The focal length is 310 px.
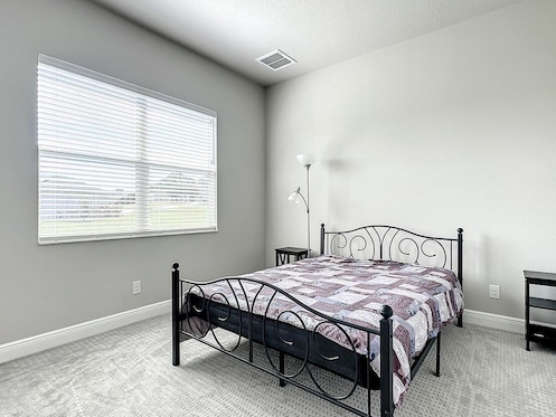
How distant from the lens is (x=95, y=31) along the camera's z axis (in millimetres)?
2776

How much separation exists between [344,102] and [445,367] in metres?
2.91

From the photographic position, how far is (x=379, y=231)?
3521 mm

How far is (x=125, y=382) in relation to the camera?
2012mm

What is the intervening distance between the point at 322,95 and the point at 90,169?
277 centimetres

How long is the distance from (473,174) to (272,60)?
2.55m

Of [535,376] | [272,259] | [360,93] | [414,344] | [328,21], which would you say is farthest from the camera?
[272,259]

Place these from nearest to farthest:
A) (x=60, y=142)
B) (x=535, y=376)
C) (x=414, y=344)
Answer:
(x=414, y=344)
(x=535, y=376)
(x=60, y=142)

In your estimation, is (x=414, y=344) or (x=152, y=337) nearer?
(x=414, y=344)

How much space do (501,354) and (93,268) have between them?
11.1 ft

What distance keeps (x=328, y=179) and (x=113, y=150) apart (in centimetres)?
239

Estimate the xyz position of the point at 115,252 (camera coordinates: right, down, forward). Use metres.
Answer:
(-1.51, 0.41, 2.92)

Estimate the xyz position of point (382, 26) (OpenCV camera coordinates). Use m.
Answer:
(1.02, -1.80, 3.09)

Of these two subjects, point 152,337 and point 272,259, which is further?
point 272,259

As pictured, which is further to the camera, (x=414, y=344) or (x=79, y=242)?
(x=79, y=242)

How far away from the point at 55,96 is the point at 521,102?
3946 mm

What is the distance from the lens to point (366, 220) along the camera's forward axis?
361 centimetres

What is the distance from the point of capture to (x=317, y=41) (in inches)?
133

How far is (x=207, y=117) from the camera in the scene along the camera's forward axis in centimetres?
377

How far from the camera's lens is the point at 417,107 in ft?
10.7

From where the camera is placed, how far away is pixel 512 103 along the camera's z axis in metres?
2.79

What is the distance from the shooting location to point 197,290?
225cm

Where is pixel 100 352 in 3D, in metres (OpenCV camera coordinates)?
(-1.37, 1.11, 2.42)
